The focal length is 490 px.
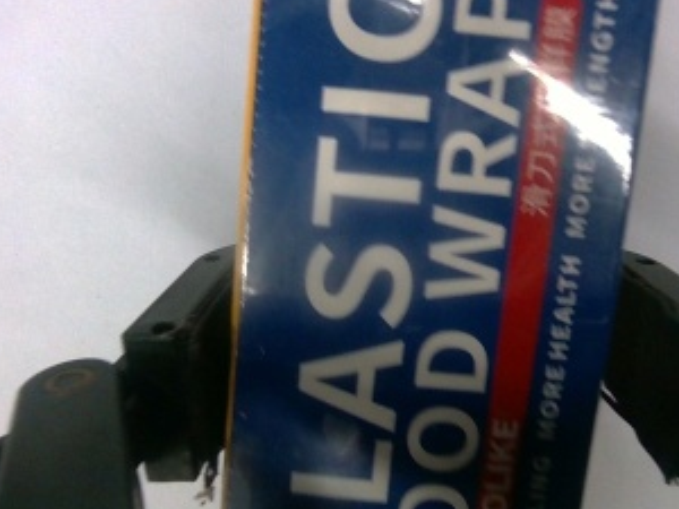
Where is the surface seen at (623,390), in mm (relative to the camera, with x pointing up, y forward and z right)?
(-23, 79, 47)

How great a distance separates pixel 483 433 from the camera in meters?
0.07

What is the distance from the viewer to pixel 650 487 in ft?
0.41

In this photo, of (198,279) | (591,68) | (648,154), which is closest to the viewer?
(591,68)

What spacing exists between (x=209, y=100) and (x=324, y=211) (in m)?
0.07

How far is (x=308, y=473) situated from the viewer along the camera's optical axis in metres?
0.07

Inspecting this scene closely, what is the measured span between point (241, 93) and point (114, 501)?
0.301 ft

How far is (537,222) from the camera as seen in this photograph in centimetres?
6.4

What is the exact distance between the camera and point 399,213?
2.57 inches

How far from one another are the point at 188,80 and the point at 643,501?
0.16 m

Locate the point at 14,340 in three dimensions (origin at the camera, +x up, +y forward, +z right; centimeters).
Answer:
(-2.2, 12.8, -8.1)

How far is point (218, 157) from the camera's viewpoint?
11.9cm

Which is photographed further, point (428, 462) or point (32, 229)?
point (32, 229)

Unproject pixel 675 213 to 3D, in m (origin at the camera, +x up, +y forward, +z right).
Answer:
(0.010, 0.115, 0.082)

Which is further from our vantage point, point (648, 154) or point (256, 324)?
point (648, 154)

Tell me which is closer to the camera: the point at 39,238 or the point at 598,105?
the point at 598,105

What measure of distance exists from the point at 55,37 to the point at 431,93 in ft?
0.33

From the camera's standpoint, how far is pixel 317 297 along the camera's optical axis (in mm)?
68

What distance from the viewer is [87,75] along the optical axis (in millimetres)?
118

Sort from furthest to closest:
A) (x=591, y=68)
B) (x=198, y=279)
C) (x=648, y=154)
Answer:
(x=648, y=154) > (x=198, y=279) > (x=591, y=68)

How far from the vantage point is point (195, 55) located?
0.381ft

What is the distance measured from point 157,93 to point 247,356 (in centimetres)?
7.8

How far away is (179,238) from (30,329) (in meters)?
0.04
